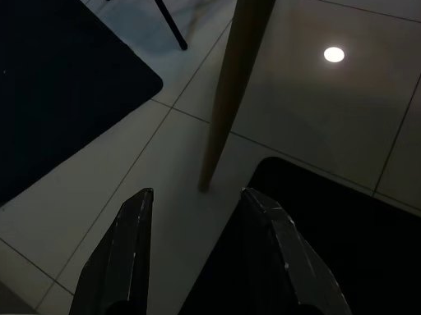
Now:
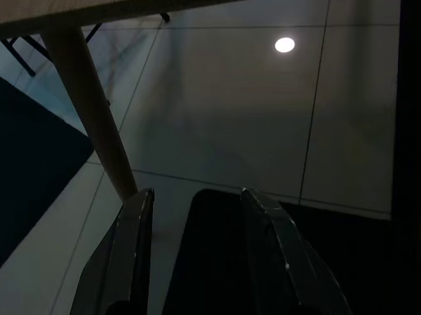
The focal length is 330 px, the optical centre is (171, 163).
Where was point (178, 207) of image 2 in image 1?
[241, 169]
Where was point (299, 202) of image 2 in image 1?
[373, 195]
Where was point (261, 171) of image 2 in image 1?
[338, 154]
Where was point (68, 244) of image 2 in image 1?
[115, 177]
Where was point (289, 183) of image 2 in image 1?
[365, 173]
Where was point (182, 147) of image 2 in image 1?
[257, 109]
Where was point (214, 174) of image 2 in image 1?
[287, 145]
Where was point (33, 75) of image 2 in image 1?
out of view
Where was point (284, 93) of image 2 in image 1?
[379, 83]
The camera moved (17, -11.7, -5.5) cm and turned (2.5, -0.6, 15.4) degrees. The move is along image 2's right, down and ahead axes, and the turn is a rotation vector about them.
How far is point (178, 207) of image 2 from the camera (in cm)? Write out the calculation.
Match in image 1: (241, 169)
Lens distortion: small
Without the rotation = (241, 169) rotated by (-2.5, 0.6, -15.4) degrees = (246, 164)
Parallax in x = 246 - 178 = 68 px
Pixels from centre = 246 - 171 = 75 px
Depth = (focal length * move right - pixels from centre * move ahead) / parallax = (330 * 17 - 75 * (-5.5)) / 68 = (5610 - (-412.5)) / 68 = 6022.5 / 68 = 88.6 cm
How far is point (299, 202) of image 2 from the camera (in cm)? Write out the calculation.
Match in image 1: (373, 195)
Lens distortion: small
Without the rotation = (373, 195) rotated by (-2.5, 0.6, -15.4) degrees = (381, 154)
Parallax in x = 381 - 299 = 82 px
Pixels from centre = 381 - 171 = 210 px
Depth = (focal length * move right - pixels from centre * move ahead) / parallax = (330 * 17 - 210 * (-5.5)) / 82 = (5610 - (-1155)) / 82 = 6765 / 82 = 82.5 cm
